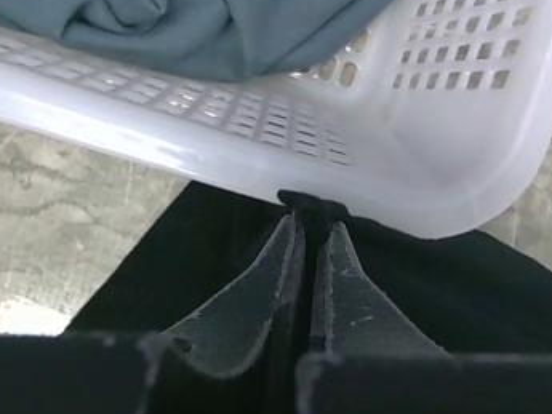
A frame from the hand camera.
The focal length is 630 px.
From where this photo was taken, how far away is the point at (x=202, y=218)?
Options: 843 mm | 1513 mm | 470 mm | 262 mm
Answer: 262 mm
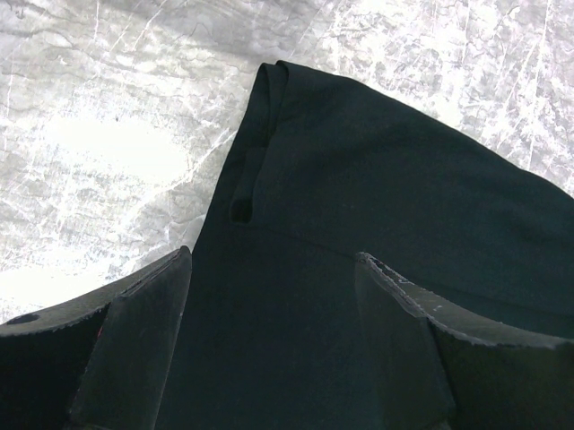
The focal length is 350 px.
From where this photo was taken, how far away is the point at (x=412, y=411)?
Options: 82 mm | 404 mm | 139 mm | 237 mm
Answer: 82 mm
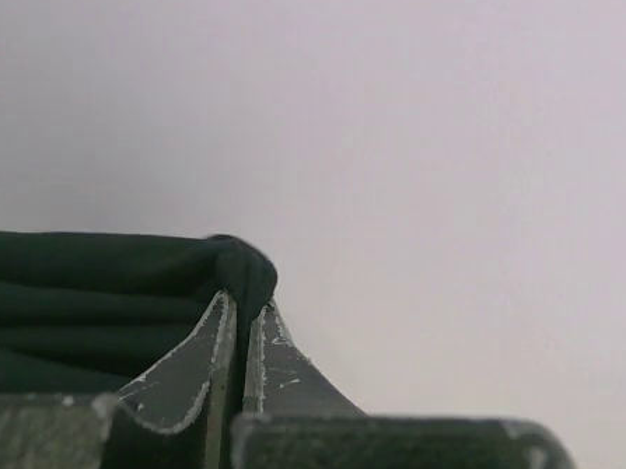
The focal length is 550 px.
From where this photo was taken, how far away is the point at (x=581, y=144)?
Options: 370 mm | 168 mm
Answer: 370 mm
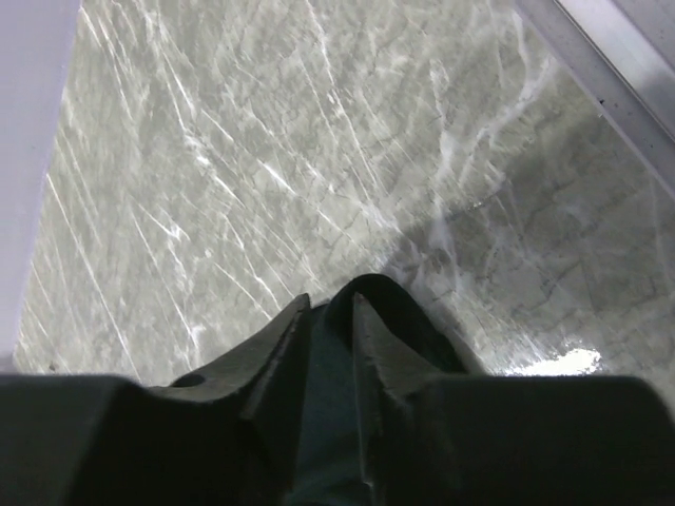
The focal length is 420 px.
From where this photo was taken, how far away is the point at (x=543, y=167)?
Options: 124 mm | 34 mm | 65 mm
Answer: 124 mm
